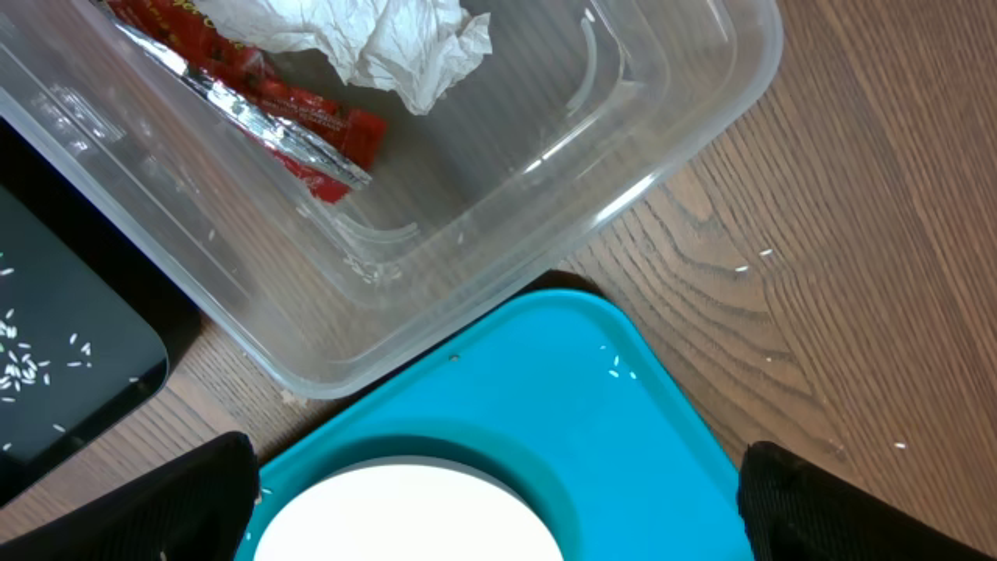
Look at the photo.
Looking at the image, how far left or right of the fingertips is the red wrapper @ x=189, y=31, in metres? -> left 0.123 metres
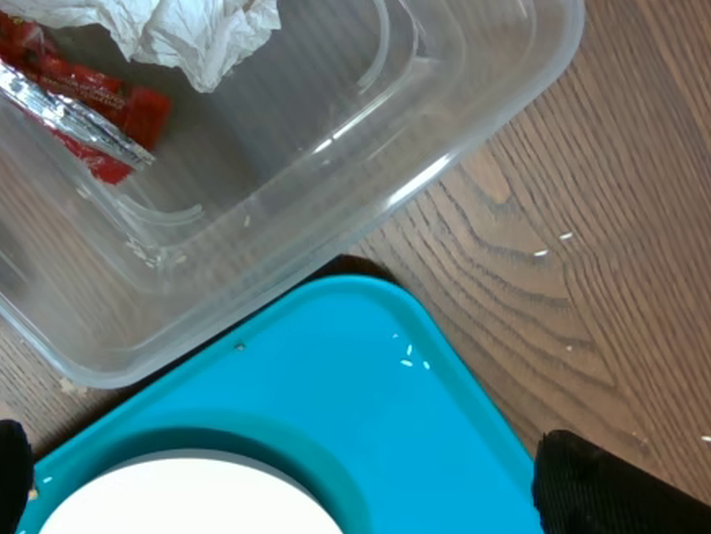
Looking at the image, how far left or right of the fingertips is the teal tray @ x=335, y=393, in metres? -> right 0.028 metres
